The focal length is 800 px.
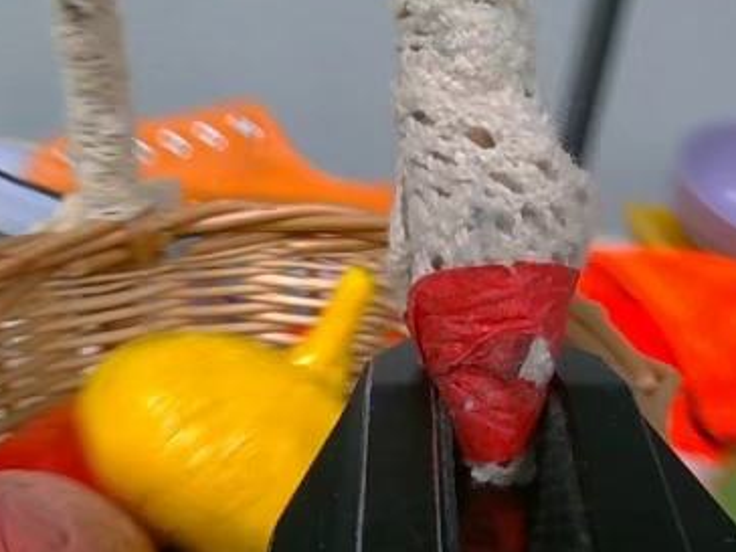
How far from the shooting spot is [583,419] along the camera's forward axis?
0.230 ft

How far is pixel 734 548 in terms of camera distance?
61mm

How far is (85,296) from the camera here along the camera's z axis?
10.08 inches

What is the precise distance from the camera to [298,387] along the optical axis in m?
0.197

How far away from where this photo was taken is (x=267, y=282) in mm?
277

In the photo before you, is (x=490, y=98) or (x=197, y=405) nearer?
(x=490, y=98)

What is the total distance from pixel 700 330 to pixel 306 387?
0.781 feet

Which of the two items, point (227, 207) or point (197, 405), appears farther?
point (227, 207)

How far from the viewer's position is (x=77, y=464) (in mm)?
192

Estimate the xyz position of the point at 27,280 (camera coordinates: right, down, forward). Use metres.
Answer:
(-0.102, 0.001, 0.243)

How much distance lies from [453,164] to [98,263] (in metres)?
0.203

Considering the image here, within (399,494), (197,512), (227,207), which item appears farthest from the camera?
(227,207)

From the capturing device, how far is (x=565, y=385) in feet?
0.245

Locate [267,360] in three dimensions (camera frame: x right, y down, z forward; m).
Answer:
(-0.026, 0.022, 0.205)

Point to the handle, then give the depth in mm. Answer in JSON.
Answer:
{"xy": [484, 344], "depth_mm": 72}

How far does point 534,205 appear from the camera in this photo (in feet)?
0.239

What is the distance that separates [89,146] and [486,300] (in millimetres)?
214

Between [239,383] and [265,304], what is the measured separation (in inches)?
3.36
